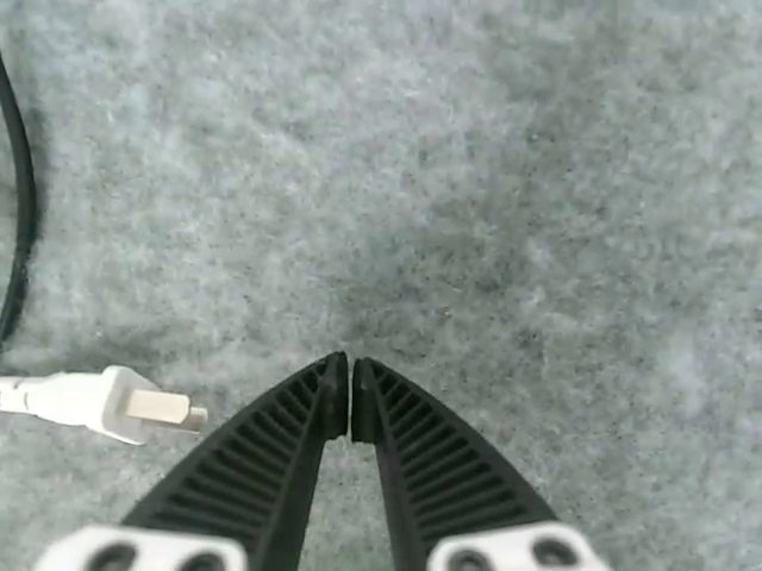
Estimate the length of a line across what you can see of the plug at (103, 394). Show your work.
Actual size ≈ 1.5 cm
Edge pixels: (94, 431), (111, 365)
Size in pixels = √((111 − 94)² + (431 − 365)²) = 68 px
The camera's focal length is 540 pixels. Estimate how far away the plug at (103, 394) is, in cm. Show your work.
Distance from the camera = focal length × actual size ÷ size in pixels = 540 × 1.5 ÷ 68 = 11.9 cm
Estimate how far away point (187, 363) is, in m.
0.138
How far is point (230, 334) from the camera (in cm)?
13.8
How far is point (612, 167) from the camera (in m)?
0.138
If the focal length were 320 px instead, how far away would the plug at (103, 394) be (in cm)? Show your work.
Distance from the camera = focal length × actual size ÷ size in pixels = 320 × 1.5 ÷ 68 = 7.1 cm
